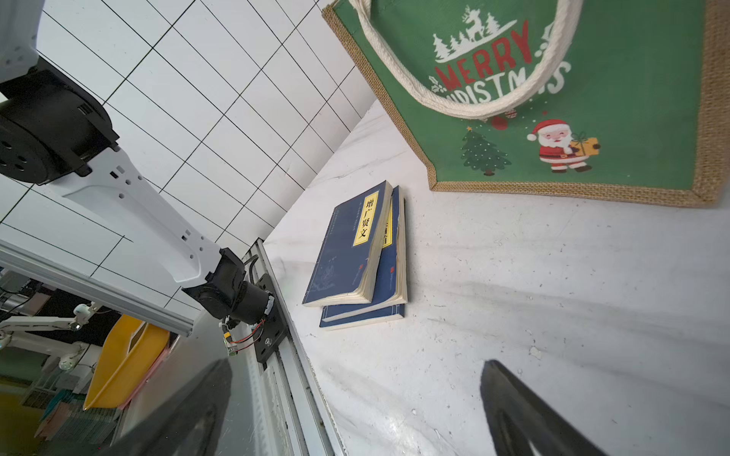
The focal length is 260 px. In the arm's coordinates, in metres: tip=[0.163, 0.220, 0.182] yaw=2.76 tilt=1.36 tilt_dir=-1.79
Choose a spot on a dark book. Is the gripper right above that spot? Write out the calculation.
Dark book: at (346, 266)
Going straight down, the gripper lands at: (498, 453)
Offset right in the picture ~ -0.119 m
Offset up in the picture ~ 0.196 m
Picture right, in the arm's axes = (cos(yaw), sin(yaw)) = (cos(2.76), sin(2.76)) = (-0.928, 0.372)
Picture up, in the arm's axes = (-sin(yaw), cos(yaw)) = (-0.372, -0.928)
Move = offset right * picture right + offset up * picture up = -0.119 * (-0.928, 0.372) + 0.196 * (-0.372, -0.928) = (0.038, -0.226) m
Target = tip + move = (0.163, 0.220) + (0.038, -0.226) = (0.201, -0.006) m
Length of the move = sqrt(0.038**2 + (-0.226)**2) = 0.229 m
Lined up (within 0.02 m)? 0.229 >= 0.02, so no
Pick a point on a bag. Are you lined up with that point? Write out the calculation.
Bag: at (594, 113)
Going straight down, the gripper lands at: (498, 453)
Offset right in the picture ~ 0.160 m
Offset up in the picture ~ 0.159 m
Picture right, in the arm's axes = (cos(yaw), sin(yaw)) = (cos(2.76), sin(2.76)) = (-0.928, 0.372)
Picture up, in the arm's axes = (-sin(yaw), cos(yaw)) = (-0.372, -0.928)
Move = offset right * picture right + offset up * picture up = 0.160 * (-0.928, 0.372) + 0.159 * (-0.372, -0.928) = (-0.208, -0.088) m
Target = tip + move = (0.163, 0.220) + (-0.208, -0.088) = (-0.045, 0.132) m
Length of the move = sqrt((-0.208)**2 + (-0.088)**2) = 0.226 m
Lined up (within 0.02 m)? 0.226 >= 0.02, so no
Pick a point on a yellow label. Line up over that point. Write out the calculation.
Yellow label: at (371, 200)
Going straight down, the gripper lands at: (498, 453)
Offset right in the picture ~ -0.069 m
Offset up in the picture ~ 0.295 m
Picture right, in the arm's axes = (cos(yaw), sin(yaw)) = (cos(2.76), sin(2.76)) = (-0.928, 0.372)
Picture up, in the arm's axes = (-sin(yaw), cos(yaw)) = (-0.372, -0.928)
Move = offset right * picture right + offset up * picture up = -0.069 * (-0.928, 0.372) + 0.295 * (-0.372, -0.928) = (-0.046, -0.299) m
Target = tip + move = (0.163, 0.220) + (-0.046, -0.299) = (0.117, -0.079) m
Length of the move = sqrt((-0.046)**2 + (-0.299)**2) = 0.303 m
Lined up already (within 0.02 m)? 0.303 >= 0.02, so no
